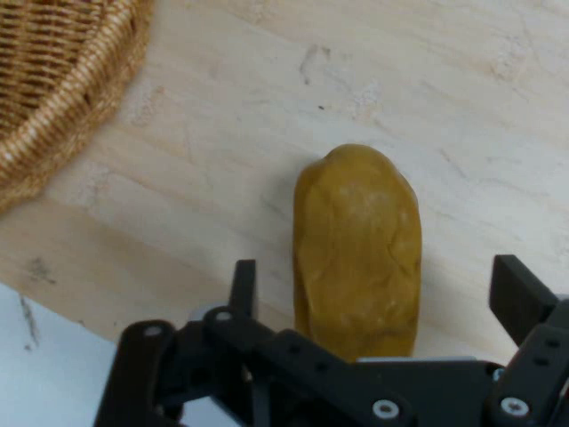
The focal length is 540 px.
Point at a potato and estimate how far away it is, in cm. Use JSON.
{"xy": [358, 248], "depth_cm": 18.7}
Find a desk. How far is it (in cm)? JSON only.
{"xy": [44, 374], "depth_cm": 24.9}
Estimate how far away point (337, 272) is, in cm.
18.7
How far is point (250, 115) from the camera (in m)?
0.255
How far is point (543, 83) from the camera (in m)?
0.253
